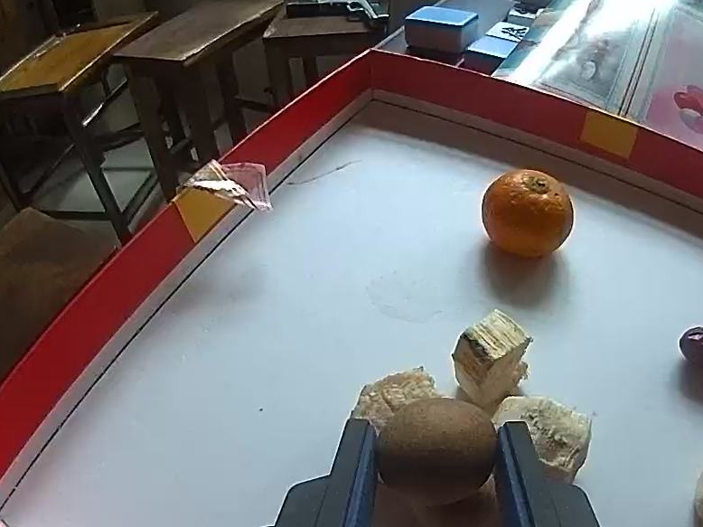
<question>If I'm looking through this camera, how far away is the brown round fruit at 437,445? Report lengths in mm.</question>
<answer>~111 mm</answer>
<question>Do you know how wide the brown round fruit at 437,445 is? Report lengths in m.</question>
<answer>~0.025 m</answer>
